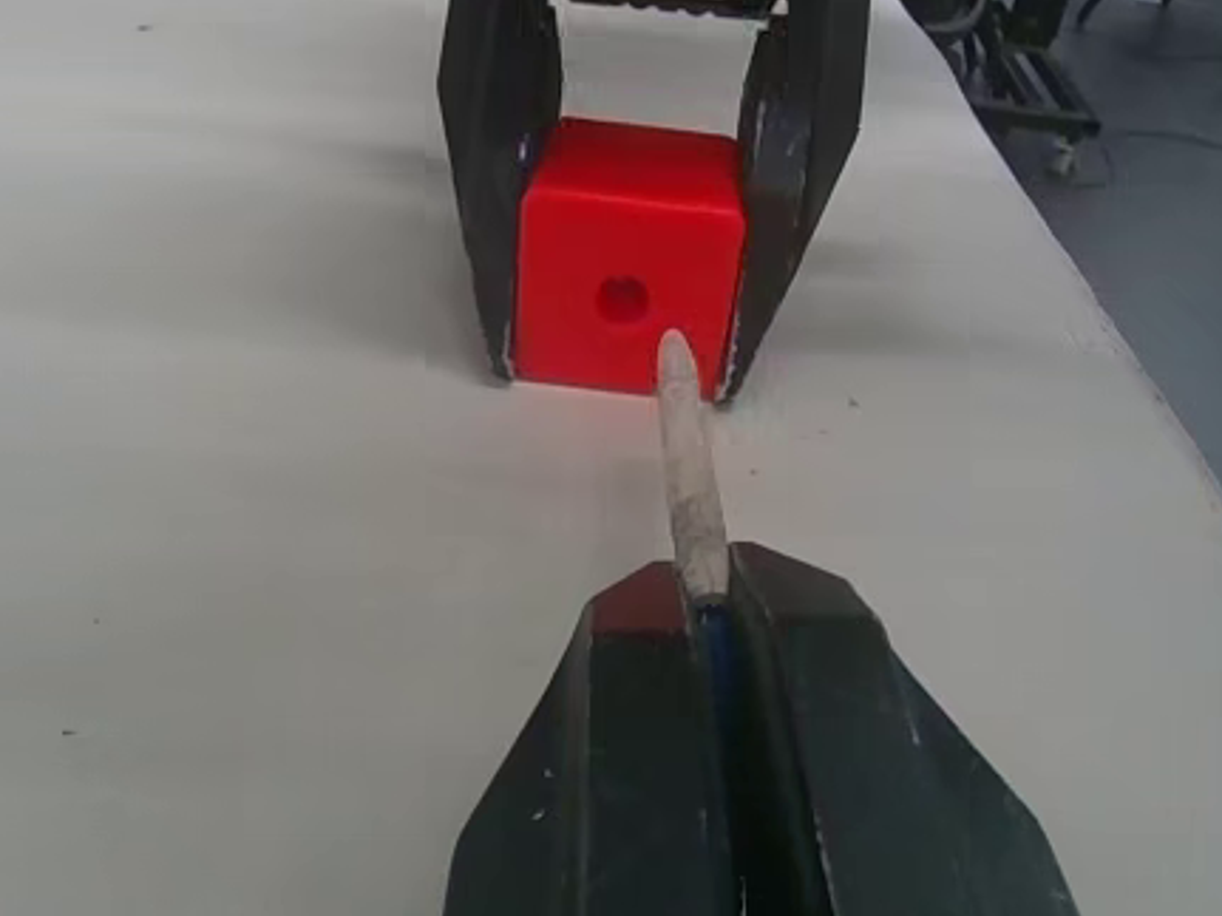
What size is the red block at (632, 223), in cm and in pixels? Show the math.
Actual size ~ 3.9 cm
Edges: (614, 390), (643, 128)
Size in pixels = sqrt((643 - 614)**2 + (390 - 128)**2) = 264 px
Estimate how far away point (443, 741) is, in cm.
10.9
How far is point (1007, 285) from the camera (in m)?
0.20
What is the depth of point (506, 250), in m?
0.15
